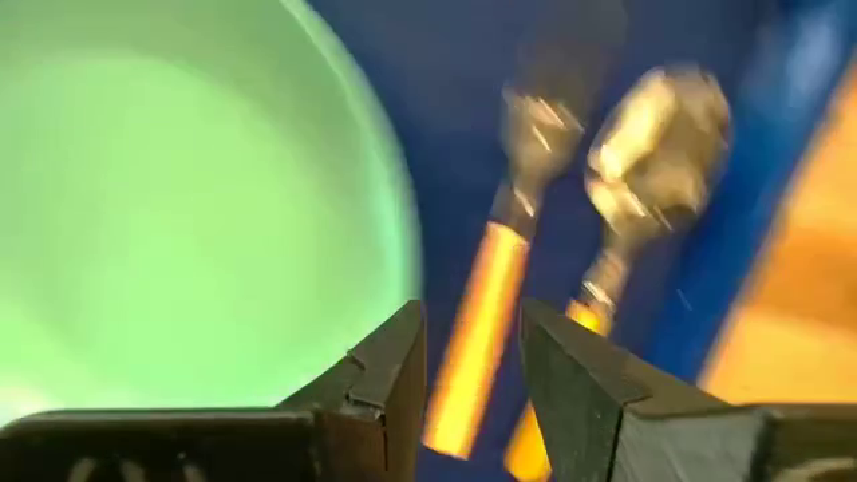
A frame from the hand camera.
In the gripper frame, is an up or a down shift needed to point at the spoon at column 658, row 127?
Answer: up
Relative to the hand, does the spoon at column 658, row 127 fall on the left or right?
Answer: right
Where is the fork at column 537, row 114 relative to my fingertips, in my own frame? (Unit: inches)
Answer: right: 1.2 inches; up: 1.7 inches; forward: 3.4 inches
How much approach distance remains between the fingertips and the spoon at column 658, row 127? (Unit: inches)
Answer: 3.0 inches
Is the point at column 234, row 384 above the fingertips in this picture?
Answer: no
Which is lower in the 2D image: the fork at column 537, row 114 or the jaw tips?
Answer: the jaw tips
